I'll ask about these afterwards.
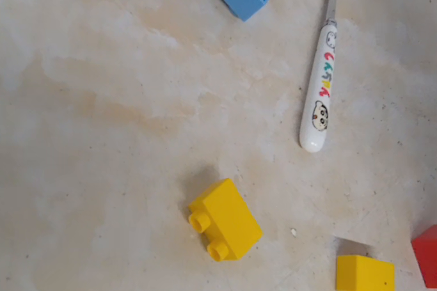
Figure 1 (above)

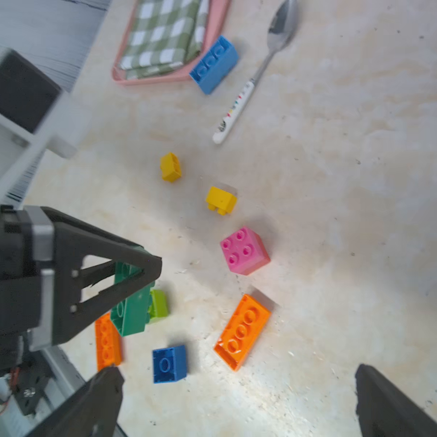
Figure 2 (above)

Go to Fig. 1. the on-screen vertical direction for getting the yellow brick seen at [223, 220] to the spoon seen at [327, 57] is up
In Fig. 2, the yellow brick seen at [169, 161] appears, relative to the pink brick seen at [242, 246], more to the left.
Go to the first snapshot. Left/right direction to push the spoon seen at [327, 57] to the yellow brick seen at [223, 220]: left.
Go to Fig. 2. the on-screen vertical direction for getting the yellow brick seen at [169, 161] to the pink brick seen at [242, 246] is down
